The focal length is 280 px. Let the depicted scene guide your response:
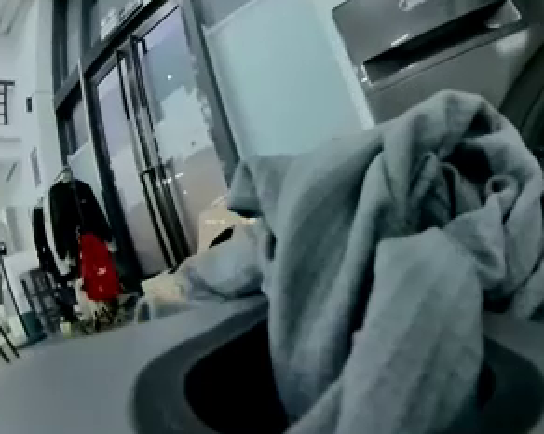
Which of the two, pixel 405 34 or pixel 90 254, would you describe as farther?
pixel 90 254

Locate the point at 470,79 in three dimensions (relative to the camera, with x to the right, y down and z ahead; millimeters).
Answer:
(201, -137, 218)

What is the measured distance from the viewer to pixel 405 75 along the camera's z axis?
25.5 cm

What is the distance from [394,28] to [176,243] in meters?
2.229

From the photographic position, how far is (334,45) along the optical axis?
41.24 inches

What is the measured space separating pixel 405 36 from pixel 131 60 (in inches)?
103.05

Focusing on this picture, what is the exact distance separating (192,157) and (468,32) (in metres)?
1.990

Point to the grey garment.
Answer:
[407,280]

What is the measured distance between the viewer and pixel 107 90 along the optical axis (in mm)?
2482

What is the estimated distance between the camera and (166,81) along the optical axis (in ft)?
6.692

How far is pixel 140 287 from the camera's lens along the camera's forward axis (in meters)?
2.686

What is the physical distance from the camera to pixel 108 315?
7.922 ft

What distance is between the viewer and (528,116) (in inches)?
8.13

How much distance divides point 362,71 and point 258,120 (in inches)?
59.49

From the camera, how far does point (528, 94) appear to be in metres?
0.198

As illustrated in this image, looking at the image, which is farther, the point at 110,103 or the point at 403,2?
the point at 110,103

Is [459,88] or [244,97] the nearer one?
[459,88]

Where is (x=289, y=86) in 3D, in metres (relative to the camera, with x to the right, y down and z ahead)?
(0.085, -0.768, 1.550)
